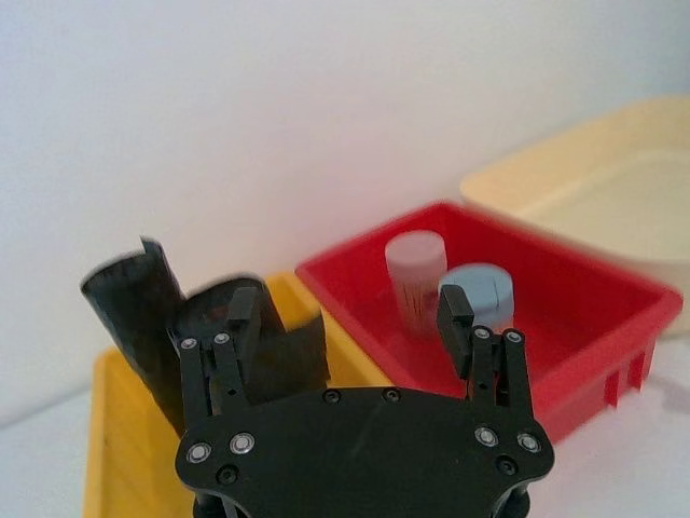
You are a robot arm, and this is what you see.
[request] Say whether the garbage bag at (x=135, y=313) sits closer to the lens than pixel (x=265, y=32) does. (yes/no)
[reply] yes
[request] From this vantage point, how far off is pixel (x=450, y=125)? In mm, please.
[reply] 511
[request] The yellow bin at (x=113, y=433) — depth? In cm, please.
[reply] 28.7
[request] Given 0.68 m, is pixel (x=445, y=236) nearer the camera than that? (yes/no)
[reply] yes
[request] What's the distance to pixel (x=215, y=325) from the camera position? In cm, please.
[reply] 18.6
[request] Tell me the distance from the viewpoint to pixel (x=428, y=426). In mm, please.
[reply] 103
